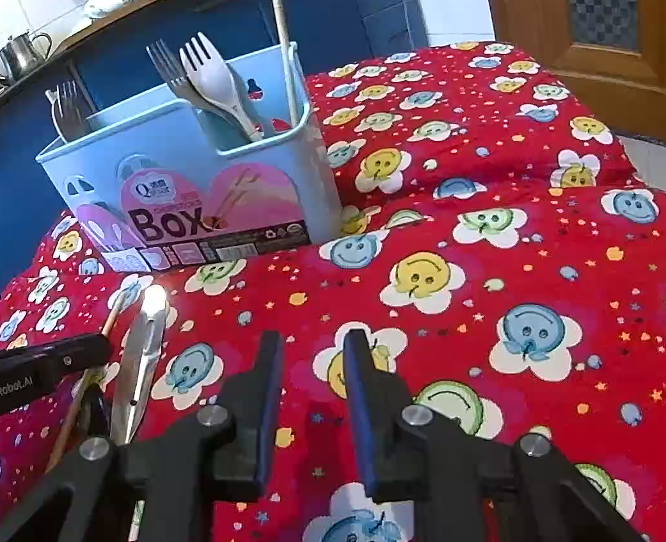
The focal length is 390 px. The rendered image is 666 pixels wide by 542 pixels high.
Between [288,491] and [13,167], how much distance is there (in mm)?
728

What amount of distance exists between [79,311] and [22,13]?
1132mm

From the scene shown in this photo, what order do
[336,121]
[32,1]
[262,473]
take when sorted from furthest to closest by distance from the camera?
[32,1], [336,121], [262,473]

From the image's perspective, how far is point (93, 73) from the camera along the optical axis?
0.570m

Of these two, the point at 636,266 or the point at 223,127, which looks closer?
the point at 636,266

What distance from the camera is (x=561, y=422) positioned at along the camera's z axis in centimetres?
11.5

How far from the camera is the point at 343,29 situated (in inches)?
39.56

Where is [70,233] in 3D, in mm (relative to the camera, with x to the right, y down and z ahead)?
(-279, -36, 349)

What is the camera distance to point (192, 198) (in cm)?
21.3

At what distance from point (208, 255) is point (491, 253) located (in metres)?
0.171

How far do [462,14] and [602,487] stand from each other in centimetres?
154.1

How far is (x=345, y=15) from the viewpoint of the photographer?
995 millimetres

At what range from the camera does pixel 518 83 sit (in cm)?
30.7

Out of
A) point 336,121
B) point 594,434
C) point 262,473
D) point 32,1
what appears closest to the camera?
point 262,473

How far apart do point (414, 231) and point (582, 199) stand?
0.326 ft

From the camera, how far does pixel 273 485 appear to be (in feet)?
0.434

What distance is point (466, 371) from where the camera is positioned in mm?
143

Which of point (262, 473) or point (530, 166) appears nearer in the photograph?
point (262, 473)

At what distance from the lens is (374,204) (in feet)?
0.886

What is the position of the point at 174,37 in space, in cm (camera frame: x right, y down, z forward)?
(-32.8, -48.4, 66.5)

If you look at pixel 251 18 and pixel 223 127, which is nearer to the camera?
pixel 223 127

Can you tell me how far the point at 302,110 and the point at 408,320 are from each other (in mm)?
134

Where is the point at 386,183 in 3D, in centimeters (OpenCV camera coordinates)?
(3.7, -5.9, 26.0)
